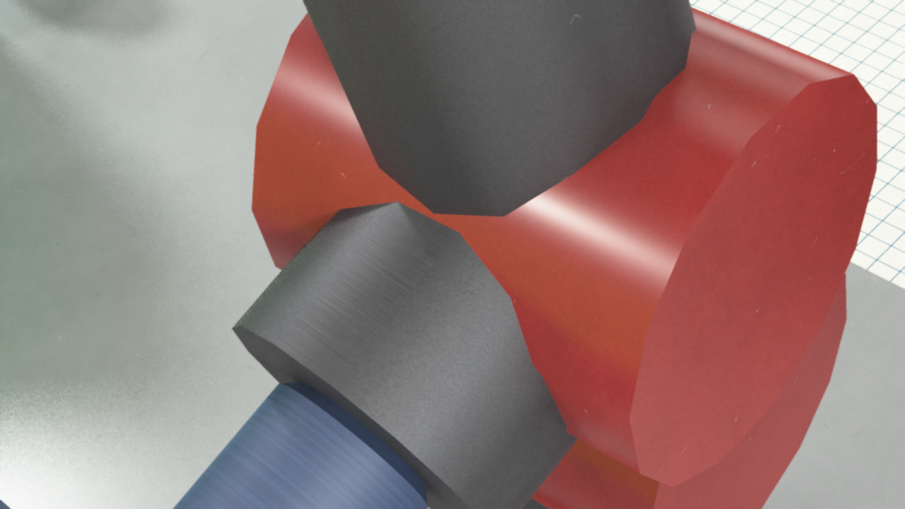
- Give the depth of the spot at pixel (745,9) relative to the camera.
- 2.347 metres
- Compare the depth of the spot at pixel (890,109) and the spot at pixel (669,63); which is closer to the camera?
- The spot at pixel (669,63)
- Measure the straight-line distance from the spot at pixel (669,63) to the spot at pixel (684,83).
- 0.005 metres
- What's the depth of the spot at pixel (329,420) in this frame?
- 0.375 metres
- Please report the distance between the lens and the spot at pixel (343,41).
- 0.346 metres
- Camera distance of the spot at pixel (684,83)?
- 0.361 metres
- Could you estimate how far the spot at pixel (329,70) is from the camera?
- 0.387 metres
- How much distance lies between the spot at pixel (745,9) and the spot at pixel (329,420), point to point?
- 2.040 metres
